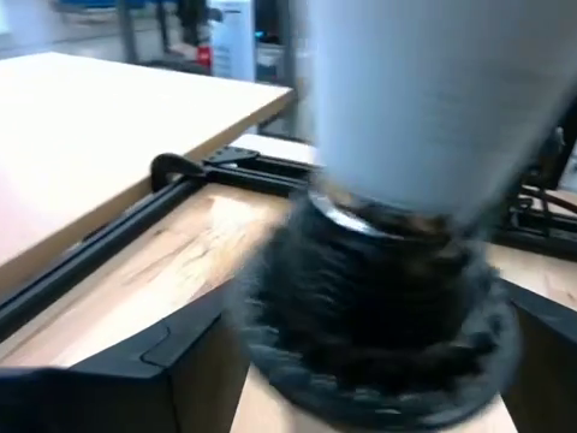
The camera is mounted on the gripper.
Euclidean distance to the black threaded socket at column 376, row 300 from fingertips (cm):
5.1
